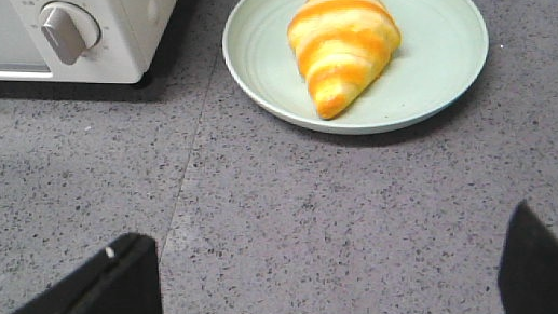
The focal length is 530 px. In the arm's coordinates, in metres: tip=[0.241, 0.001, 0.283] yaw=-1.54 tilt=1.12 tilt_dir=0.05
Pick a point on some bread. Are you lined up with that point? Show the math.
Bread: at (342, 39)
Going straight down, the gripper lands: below the picture
Error right in the picture ≈ 0.007 m
Error up in the picture ≈ 0.239 m
Picture right, in the arm's axes = (cos(yaw), sin(yaw)) = (cos(-1.54), sin(-1.54)) = (0.031, -1.000)
Picture up, in the arm's axes = (-sin(yaw), cos(yaw)) = (1.000, 0.031)
Move = error right · picture right + error up · picture up = 0.007 · (0.031, -1.000) + 0.239 · (1.000, 0.031) = (0.239, 0.000) m
Goal = tip + move = (0.241, 0.001) + (0.239, 0.000) = (0.480, 0.001) m
Length of the move = √(0.239² + 0.000²) = 0.239 m
Lined up (within 0.02 m)? 0.239 ≥ 0.02, so no
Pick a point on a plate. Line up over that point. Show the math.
Plate: at (449, 39)
Going straight down, the gripper lands: below the picture
Error right in the picture ≈ 0.091 m
Error up in the picture ≈ 0.275 m
Picture right, in the arm's axes = (cos(yaw), sin(yaw)) = (cos(-1.54), sin(-1.54)) = (0.031, -1.000)
Picture up, in the arm's axes = (-sin(yaw), cos(yaw)) = (1.000, 0.031)
Move = error right · picture right + error up · picture up = 0.091 · (0.031, -1.000) + 0.275 · (1.000, 0.031) = (0.278, -0.082) m
Goal = tip + move = (0.241, 0.001) + (0.278, -0.082) = (0.519, -0.081) m
Length of the move = √(0.278² + (-0.082)²) = 0.290 m
Already lined up (within 0.02 m)? 0.290 ≥ 0.02, so no
